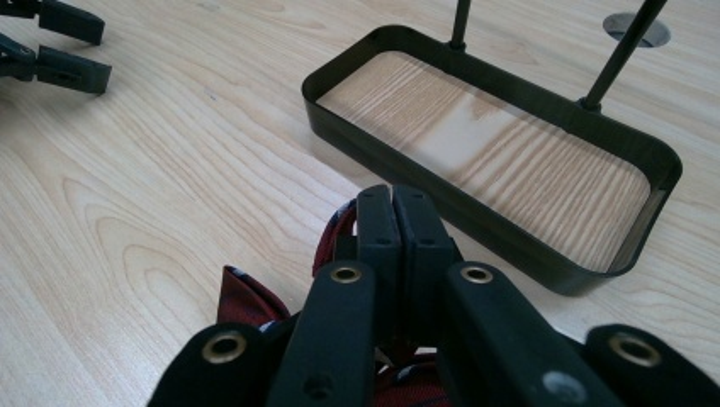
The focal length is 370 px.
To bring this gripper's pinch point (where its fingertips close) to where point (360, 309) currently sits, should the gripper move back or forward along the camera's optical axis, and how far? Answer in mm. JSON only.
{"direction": "back", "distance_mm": 50}

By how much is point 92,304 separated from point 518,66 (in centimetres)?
31.3

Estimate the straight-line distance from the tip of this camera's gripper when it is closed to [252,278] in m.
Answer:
0.102

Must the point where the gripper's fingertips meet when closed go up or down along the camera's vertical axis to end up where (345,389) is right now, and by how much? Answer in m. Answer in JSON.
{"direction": "down", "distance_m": 0.017}

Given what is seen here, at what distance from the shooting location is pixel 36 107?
0.271 m

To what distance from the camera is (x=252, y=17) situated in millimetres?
327

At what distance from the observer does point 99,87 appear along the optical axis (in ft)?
0.881

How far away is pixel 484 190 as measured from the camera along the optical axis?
8.07 inches

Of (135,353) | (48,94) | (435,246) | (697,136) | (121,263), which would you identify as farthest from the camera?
(48,94)

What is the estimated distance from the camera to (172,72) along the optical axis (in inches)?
11.40

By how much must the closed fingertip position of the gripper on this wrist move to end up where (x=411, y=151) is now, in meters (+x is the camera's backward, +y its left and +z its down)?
(-0.110, -0.023, -0.037)

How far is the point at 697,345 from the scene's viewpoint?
0.167m

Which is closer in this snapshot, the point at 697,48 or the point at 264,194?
the point at 264,194

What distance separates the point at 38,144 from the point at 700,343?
15.65 inches

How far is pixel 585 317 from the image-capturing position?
17.5cm

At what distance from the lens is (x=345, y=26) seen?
314 mm

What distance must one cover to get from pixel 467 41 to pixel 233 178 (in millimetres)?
212

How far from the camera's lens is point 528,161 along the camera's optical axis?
21.5cm

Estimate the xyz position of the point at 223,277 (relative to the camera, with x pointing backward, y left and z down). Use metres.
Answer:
(-0.188, 0.069, 0.038)

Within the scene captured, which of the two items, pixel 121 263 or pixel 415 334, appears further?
pixel 121 263

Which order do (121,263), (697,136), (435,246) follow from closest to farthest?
(435,246) < (121,263) < (697,136)

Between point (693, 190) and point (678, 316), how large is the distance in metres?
0.083

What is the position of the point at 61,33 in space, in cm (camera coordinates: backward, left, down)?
(-29.7, 24.1, -13.8)

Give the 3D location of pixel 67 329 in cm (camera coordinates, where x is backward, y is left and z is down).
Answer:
(-18.0, 14.4, 6.3)

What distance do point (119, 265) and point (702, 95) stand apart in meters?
0.386

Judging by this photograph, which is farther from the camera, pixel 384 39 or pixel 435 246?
pixel 384 39

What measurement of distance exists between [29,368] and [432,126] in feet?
0.799
